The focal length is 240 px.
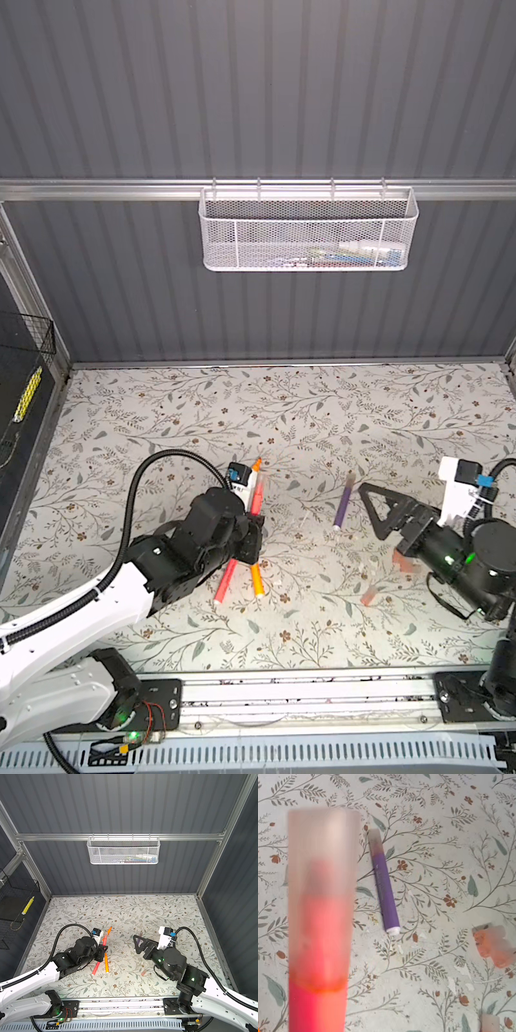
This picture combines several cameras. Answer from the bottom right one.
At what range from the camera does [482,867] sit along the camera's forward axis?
0.41 m

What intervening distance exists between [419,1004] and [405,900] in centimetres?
11.4

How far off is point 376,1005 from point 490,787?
445mm

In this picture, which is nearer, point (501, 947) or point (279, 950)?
point (279, 950)

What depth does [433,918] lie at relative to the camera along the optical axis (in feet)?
1.07

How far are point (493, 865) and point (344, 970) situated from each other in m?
0.41

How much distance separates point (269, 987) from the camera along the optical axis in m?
0.19

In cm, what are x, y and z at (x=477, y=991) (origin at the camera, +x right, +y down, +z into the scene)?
(9.6, 9.5, 31.1)

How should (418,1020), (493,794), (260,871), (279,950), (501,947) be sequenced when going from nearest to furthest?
1. (279,950)
2. (260,871)
3. (418,1020)
4. (501,947)
5. (493,794)

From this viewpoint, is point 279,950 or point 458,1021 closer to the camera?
point 279,950

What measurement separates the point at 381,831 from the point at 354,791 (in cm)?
7.1

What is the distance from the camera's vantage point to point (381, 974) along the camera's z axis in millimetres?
258

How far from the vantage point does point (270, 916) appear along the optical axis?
220mm

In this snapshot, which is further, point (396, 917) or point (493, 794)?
point (493, 794)

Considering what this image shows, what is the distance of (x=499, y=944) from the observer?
335 mm

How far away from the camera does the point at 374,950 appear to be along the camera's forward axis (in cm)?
26.5

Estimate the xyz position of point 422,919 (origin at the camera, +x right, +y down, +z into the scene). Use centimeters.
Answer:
(3.8, 2.0, 31.6)

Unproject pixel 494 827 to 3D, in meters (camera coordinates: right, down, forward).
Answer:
(0.163, -0.115, 0.469)

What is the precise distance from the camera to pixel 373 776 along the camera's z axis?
388mm

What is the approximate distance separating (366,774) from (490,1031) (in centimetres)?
35.1

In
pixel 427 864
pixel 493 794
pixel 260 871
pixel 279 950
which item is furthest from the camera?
pixel 493 794

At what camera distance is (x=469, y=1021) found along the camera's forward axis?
288 mm

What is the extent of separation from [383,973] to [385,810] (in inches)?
8.77
